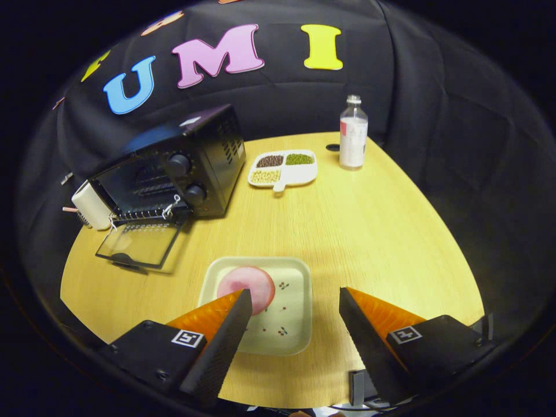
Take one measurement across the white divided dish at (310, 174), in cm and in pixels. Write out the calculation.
Physical size ≈ 15.3 cm
Opposite edges: (249, 174), (316, 168)
Apparent size = √((316 − 249)² + (174 − 168)²) = 67 px
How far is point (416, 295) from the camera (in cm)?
19.5
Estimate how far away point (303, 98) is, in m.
0.614
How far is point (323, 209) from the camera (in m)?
0.325
